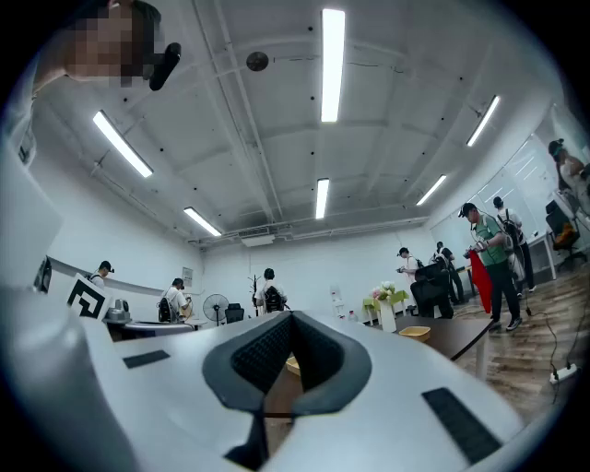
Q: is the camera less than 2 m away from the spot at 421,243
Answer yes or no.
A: no
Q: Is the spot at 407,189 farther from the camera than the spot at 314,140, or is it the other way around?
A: The spot at 407,189 is further.
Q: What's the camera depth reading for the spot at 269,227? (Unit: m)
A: The camera is 3.79 m from the spot at 269,227.
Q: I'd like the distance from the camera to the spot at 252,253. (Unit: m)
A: It's 4.17 m away.
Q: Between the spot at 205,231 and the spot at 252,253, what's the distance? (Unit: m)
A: Best guess: 1.54 m.
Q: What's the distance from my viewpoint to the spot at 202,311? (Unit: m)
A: It's roughly 3.44 m from the lens.
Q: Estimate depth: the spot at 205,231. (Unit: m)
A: Looks like 3.58 m.
